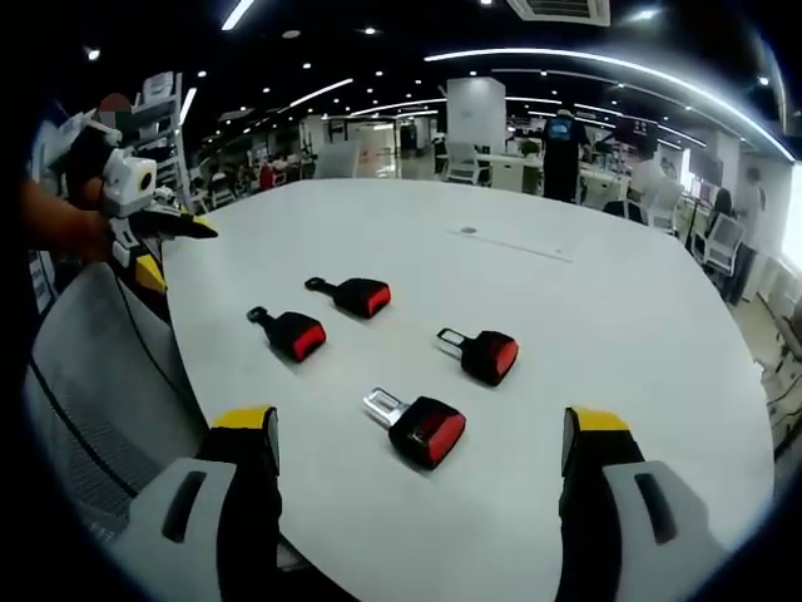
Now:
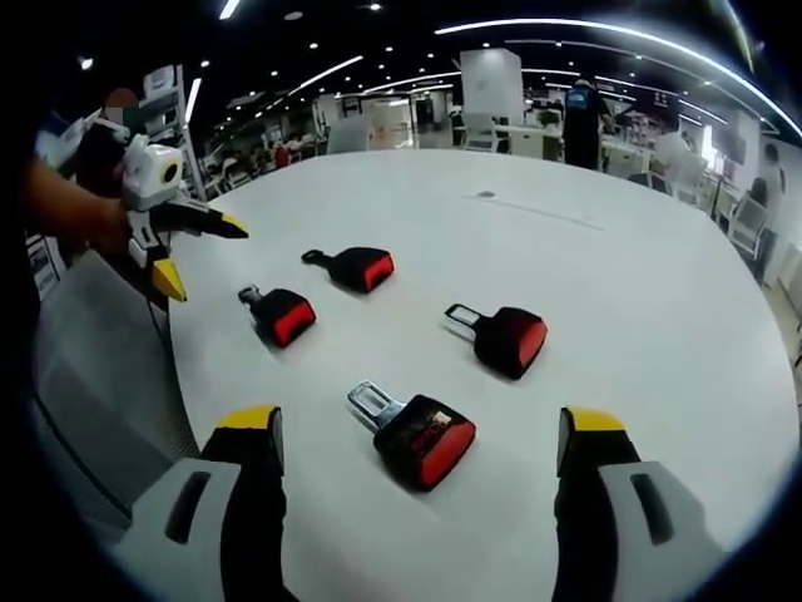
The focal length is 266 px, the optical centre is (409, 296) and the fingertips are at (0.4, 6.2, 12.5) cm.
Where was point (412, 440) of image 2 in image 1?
[420, 427]
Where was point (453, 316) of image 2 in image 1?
[443, 338]
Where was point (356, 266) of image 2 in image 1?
[360, 295]
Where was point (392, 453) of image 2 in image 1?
[403, 441]
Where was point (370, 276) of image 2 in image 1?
[372, 304]
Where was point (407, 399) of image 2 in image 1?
[413, 400]
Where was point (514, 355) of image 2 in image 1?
[493, 368]
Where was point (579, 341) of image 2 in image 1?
[547, 357]
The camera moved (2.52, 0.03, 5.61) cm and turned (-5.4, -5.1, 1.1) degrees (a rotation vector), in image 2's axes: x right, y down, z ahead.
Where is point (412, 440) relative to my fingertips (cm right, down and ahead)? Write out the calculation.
In image 1: (420, 427)
Lens distortion: small
Corrected for the turn = (420, 427) rotated by (5.4, 5.1, -1.1) degrees = (445, 398)
Disparity in y = 398 − 440 = -42 px
Pixels from centre = 398 − 296 = 102 px
Depth = (focal length × move down − pixels from centre × move ahead) / disparity = (266 × 0.03 − 102 × 5.61) / (-42) = (7.98 − 572.22) / (-42) = -564.24 / (-42) = 13.4 cm
Right of the camera ≈ 0.2 cm
Down from the camera ≈ 8.1 cm
Offset = (right, down, depth) − fingertips = (0.2, 8.1, 13.4) − (0.4, 6.2, 12.5) = (-0.2, 1.9, 0.9) cm
Would closing now pinch that exact spot? no
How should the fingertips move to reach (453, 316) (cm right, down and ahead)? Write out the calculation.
In image 1: (443, 338)
Lens distortion: too large to triangulate
Depth ≈ 24.2 cm
Right of the camera = (x − centre x) × depth / focal length = (453 − 409) × 24.2 / 266 = 4.0 cm
Down from the camera = (y − centre y) × depth / focal length = (316 − 296) × 24.2 / 266 = 1.8 cm
Offset = (right, down, depth) − fingertips = (4.0, 1.8, 24.2) − (0.4, 6.2, 12.5) = (3.6, -4.4, 11.7) cm
Would closing now pinch that exact spot? no
